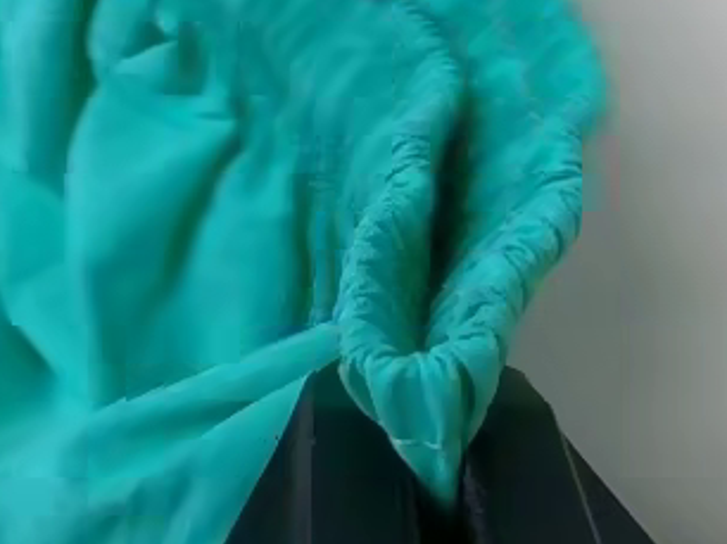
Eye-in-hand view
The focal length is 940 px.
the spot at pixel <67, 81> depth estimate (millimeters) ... 146
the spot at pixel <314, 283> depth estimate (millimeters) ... 112
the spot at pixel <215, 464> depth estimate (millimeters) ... 99
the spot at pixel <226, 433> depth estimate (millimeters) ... 100
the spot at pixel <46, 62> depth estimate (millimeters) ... 146
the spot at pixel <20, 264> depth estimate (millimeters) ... 139
